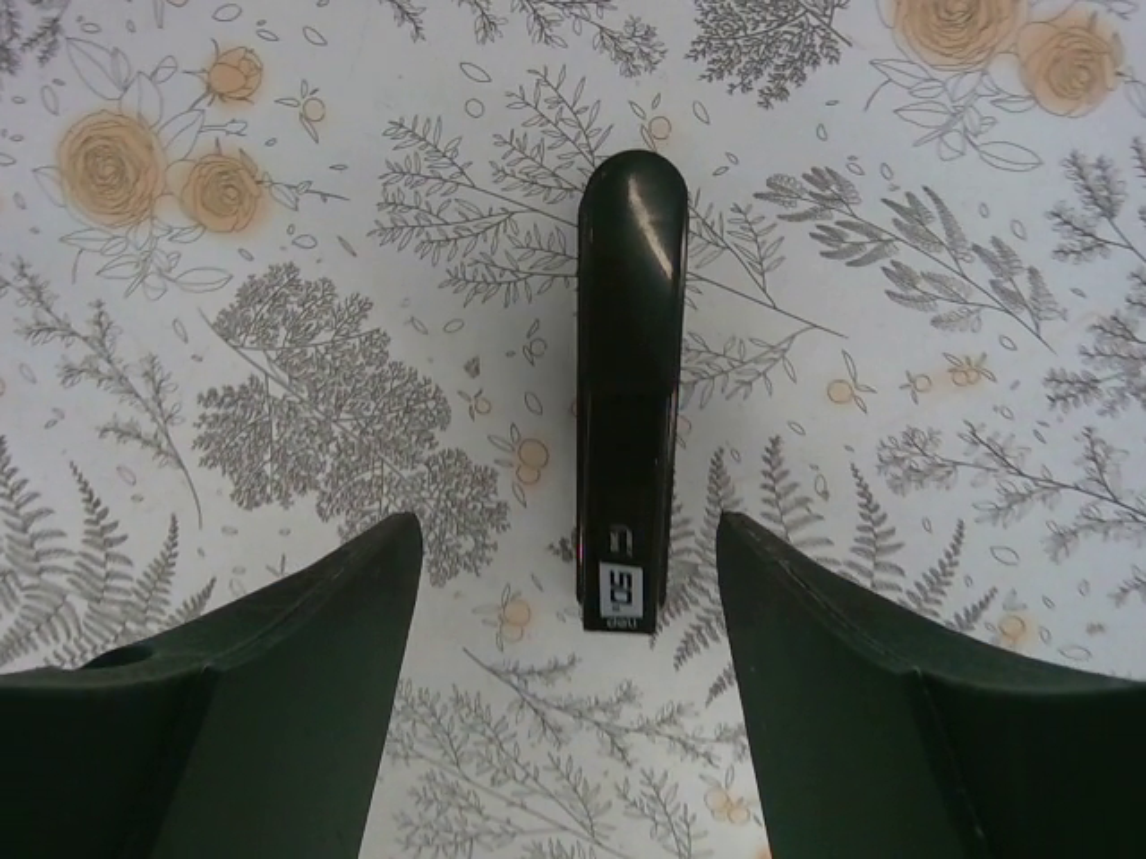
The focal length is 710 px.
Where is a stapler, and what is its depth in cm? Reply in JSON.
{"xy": [631, 358], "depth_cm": 19.2}
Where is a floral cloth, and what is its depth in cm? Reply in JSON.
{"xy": [269, 358], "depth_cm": 25.1}
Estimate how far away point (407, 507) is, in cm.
25.6
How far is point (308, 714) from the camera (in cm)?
8.8
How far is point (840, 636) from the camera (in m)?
0.083
